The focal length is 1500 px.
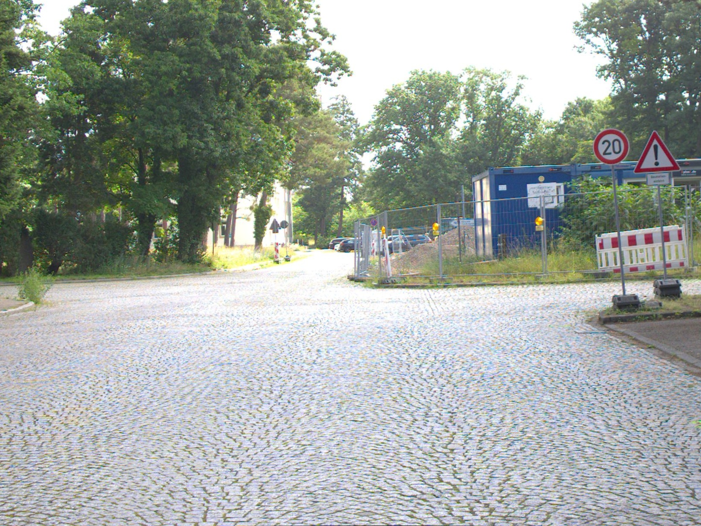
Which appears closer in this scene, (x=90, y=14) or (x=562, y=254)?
(x=562, y=254)

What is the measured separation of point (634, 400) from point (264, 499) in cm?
577

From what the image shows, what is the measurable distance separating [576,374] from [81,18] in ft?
177

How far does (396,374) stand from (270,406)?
292 cm

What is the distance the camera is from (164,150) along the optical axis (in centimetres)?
7725

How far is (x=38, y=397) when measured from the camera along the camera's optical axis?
14.1 m

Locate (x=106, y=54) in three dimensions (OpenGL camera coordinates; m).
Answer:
(-11.83, 10.04, -72.75)

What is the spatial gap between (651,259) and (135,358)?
69.4 ft

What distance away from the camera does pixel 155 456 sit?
10.3m

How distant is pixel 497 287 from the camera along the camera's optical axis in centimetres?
3552

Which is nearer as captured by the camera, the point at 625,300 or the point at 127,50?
the point at 625,300

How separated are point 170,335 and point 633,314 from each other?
7.45 meters

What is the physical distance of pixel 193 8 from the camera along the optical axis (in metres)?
72.4

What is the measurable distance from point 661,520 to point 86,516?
308cm

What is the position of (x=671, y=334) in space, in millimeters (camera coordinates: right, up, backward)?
(4536, -1001, -21167)

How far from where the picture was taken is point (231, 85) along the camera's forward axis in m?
77.2

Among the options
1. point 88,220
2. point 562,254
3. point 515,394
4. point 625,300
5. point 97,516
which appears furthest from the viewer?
point 88,220

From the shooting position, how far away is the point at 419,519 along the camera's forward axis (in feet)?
26.1

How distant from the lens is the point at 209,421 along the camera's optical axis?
40.0 feet

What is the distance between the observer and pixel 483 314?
2675cm

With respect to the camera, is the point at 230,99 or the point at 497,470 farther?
the point at 230,99

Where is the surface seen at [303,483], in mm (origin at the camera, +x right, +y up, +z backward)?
(-287, -1337, -9163)

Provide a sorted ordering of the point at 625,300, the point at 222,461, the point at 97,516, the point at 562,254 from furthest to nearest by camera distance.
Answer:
the point at 562,254
the point at 625,300
the point at 222,461
the point at 97,516
